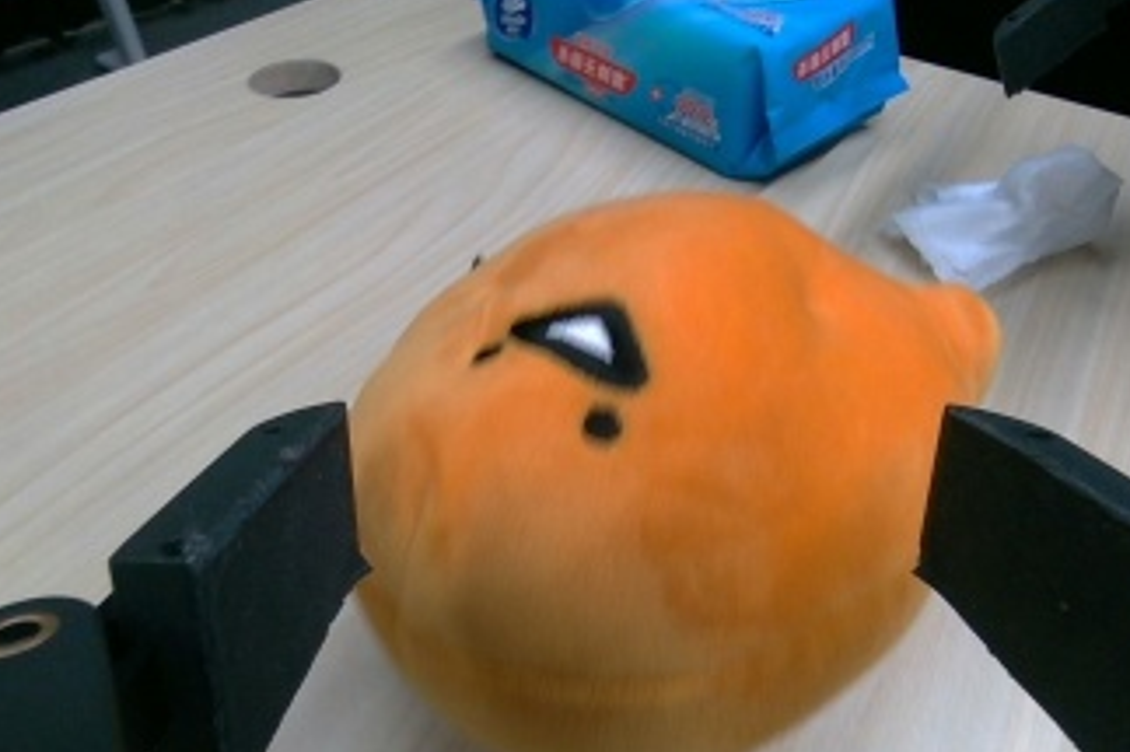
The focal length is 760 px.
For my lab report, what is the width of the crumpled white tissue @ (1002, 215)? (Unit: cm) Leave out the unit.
4
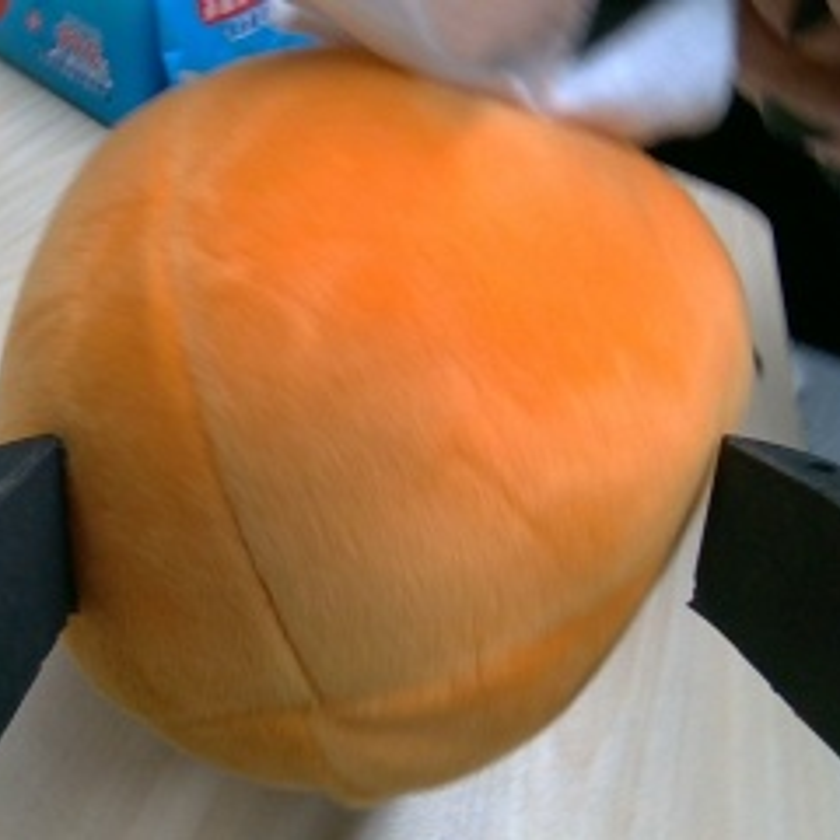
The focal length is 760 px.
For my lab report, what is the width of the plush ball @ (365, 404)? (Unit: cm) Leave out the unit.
8
